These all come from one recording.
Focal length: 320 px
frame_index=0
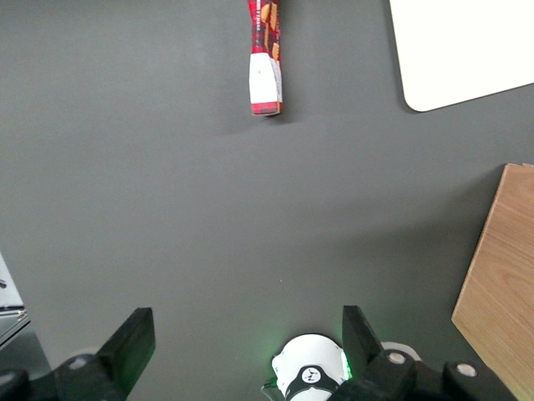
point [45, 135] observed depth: 65.9 centimeters
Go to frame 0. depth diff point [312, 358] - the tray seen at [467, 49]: 13.8 centimeters
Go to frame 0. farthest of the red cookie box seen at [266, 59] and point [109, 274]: point [109, 274]
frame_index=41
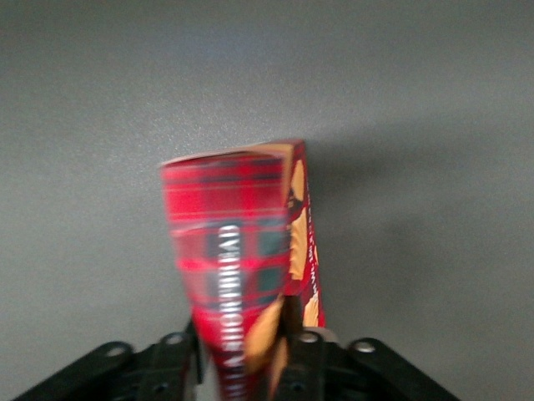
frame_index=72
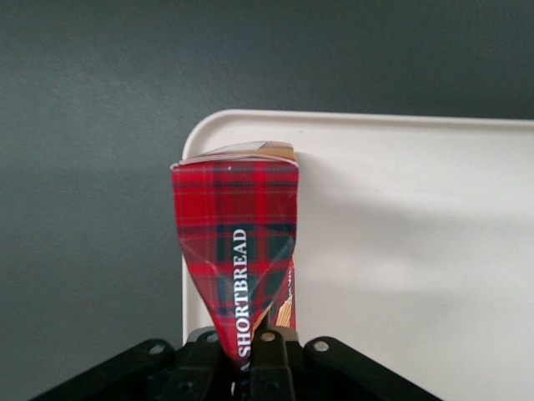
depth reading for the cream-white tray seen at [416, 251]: 22.3 centimeters
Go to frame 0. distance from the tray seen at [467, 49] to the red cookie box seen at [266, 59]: 35.3 centimeters
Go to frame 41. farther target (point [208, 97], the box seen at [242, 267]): point [208, 97]
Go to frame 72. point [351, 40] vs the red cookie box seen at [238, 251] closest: the red cookie box seen at [238, 251]
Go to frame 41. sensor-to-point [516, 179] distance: 20.1 centimeters
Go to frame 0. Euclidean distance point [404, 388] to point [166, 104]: 63.3 centimeters
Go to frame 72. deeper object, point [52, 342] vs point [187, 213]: point [52, 342]
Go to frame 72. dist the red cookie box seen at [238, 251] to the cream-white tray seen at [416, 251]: 16.2 centimeters
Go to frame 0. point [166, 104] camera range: 62.4 centimeters
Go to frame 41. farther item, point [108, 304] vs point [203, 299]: point [108, 304]
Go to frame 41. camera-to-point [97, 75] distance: 19.8 centimeters
